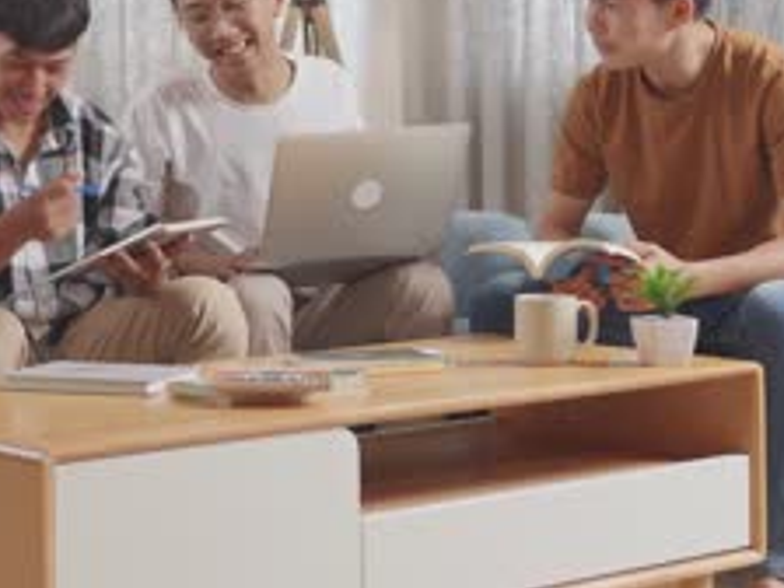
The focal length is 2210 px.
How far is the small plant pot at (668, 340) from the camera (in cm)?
268.4
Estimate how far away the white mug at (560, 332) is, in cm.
271.3
